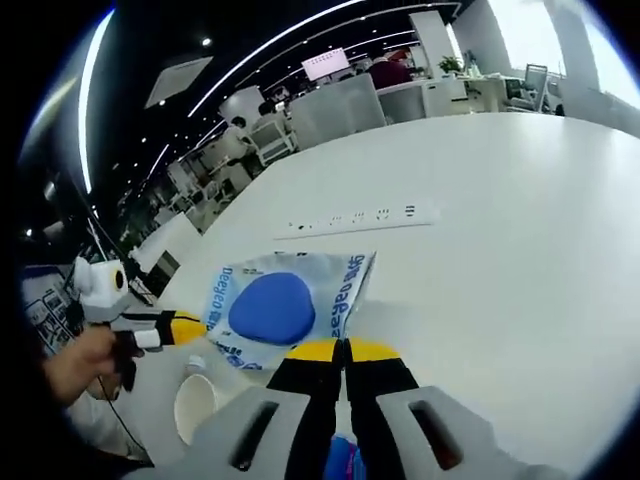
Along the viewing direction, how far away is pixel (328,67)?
82.6 inches

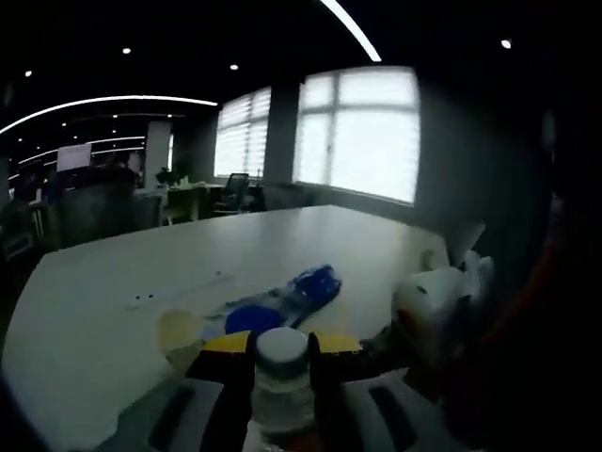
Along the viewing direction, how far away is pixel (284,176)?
113.0 inches

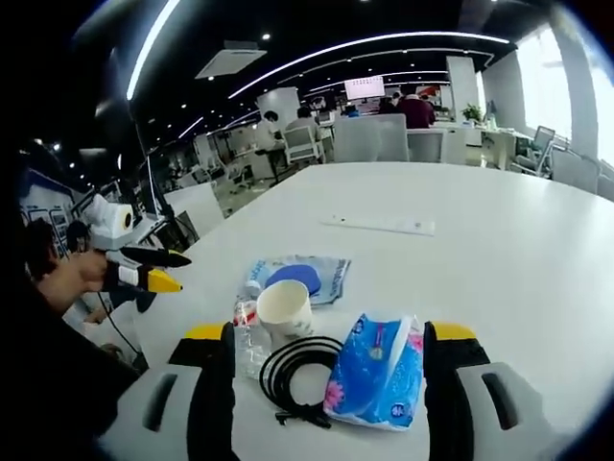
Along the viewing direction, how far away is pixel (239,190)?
159.8 inches

